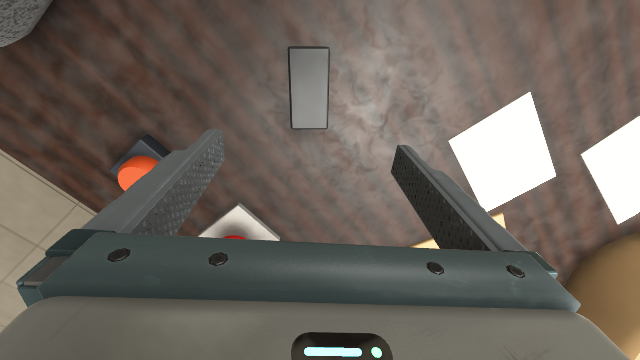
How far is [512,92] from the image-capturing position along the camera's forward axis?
18.34 inches

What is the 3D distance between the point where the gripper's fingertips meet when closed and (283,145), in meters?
0.292

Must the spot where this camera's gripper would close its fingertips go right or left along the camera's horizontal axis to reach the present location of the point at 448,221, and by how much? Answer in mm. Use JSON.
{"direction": "right", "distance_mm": 69}

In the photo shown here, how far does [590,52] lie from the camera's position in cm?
44.2

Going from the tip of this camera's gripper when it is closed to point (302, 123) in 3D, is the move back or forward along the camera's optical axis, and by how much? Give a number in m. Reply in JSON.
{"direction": "forward", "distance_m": 0.258}

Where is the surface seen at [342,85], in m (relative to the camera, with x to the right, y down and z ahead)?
(0.037, -0.155, 0.447)

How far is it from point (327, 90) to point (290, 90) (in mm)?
60

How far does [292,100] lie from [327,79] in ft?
0.215

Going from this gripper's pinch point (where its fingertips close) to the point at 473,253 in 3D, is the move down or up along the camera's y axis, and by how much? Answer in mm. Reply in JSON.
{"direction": "down", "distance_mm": 44}

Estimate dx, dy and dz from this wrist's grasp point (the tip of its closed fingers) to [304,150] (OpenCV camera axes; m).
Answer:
(-0.022, -0.033, 0.290)

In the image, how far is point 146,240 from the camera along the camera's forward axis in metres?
0.073

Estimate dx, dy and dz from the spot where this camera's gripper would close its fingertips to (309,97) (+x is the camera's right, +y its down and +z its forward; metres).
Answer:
(-0.011, -0.114, 0.239)

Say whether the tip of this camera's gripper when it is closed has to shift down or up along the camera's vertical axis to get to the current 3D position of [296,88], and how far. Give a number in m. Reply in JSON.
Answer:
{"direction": "up", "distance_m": 0.126}

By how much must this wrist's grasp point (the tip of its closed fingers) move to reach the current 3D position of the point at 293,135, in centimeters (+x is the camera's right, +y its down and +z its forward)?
(-4.0, -5.8, 27.6)

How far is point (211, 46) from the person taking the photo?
412 millimetres

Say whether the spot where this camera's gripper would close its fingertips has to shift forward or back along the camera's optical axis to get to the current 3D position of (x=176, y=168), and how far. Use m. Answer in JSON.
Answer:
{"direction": "back", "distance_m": 0.073}

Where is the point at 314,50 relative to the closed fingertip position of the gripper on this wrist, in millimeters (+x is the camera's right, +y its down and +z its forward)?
(-2, -175, 207)

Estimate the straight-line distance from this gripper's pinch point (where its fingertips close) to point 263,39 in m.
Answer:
0.290

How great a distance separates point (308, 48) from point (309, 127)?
0.123m

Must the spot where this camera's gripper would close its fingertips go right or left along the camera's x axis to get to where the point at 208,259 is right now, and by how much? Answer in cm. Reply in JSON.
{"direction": "left", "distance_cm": 2.2}
